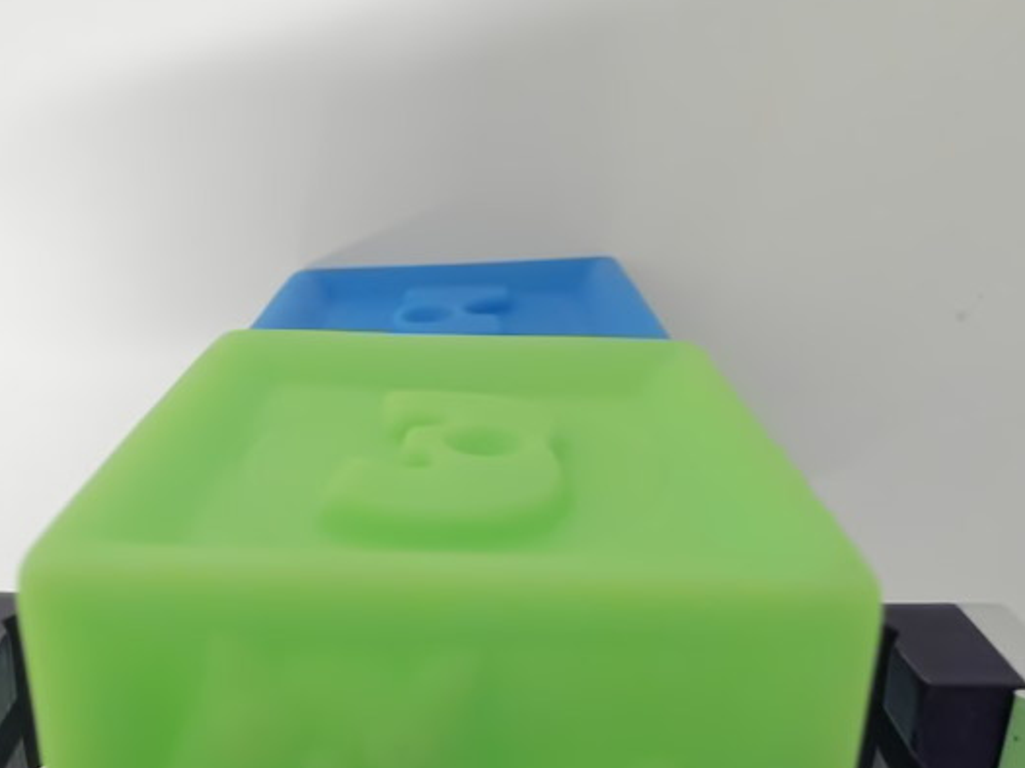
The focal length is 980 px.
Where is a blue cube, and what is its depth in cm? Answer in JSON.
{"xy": [523, 297], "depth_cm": 14.5}
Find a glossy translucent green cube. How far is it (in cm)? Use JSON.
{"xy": [388, 579], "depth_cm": 6.6}
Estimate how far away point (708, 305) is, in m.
0.162
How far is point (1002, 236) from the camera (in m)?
0.159
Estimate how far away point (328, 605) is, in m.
0.066
